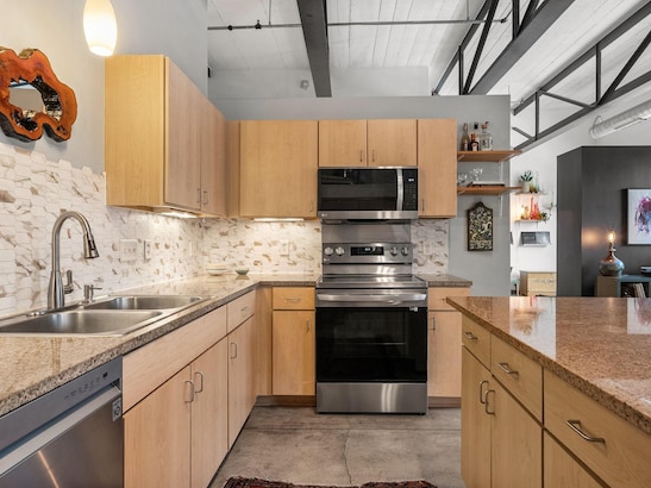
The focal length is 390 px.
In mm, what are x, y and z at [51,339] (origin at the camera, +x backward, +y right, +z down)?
(-1136, -780, 274)

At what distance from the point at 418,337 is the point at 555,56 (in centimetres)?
400

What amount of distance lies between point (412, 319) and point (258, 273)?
56.4 inches

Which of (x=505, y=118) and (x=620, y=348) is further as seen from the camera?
(x=505, y=118)

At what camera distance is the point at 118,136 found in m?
2.05

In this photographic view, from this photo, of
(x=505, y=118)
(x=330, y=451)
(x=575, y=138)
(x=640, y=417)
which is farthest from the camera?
(x=575, y=138)

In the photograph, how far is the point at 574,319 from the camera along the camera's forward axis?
1.32m

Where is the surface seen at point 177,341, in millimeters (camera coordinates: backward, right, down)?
(-1479, -554, 366)

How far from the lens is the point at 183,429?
1.53 m

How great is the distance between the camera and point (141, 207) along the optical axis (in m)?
2.25

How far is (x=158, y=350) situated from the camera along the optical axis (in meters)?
1.33

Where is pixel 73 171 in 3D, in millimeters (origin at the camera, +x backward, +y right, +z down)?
(-1842, -1166, -333)

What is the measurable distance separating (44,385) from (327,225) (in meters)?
2.64

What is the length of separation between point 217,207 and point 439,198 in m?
1.73

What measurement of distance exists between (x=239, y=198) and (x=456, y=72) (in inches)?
132

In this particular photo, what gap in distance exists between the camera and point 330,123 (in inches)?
124

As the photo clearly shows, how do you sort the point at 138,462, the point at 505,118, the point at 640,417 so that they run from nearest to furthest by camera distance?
the point at 640,417 → the point at 138,462 → the point at 505,118

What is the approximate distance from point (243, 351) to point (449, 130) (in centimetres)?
229

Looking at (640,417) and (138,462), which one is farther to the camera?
(138,462)

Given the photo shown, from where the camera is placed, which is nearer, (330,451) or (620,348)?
(620,348)

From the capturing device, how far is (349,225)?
3.34 meters

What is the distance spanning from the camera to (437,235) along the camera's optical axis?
339cm

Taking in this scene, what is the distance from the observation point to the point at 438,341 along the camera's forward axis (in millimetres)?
2808
